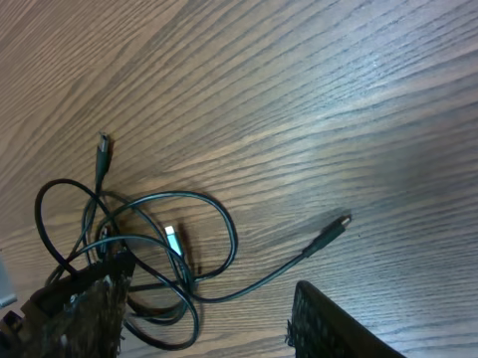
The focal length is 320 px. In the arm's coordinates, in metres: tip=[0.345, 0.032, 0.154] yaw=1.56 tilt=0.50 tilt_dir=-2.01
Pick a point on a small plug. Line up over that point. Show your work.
Small plug: pixel (336, 229)
Spot straight below the gripper: (312, 180)
Offset right in the picture: about 0.020 m
Offset up in the picture: about -0.033 m
Picture right, in the arm's axes = (cos(yaw), sin(yaw)) = (cos(1.56), sin(1.56)) = (0.011, 1.000)
Picture up, in the arm's axes = (-sin(yaw), cos(yaw)) = (-1.000, 0.011)
Move = offset right * picture right + offset up * picture up = 0.020 * (0.011, 1.000) + (-0.033) * (-1.000, 0.011) = (0.033, 0.020) m
New position = tip + move = (0.345, 0.032) + (0.033, 0.020) = (0.378, 0.052) m
Length of the move = sqrt(0.033^2 + 0.020^2) = 0.039 m
Lined up before moving (within 0.02 m)? 0.039 >= 0.02, so no
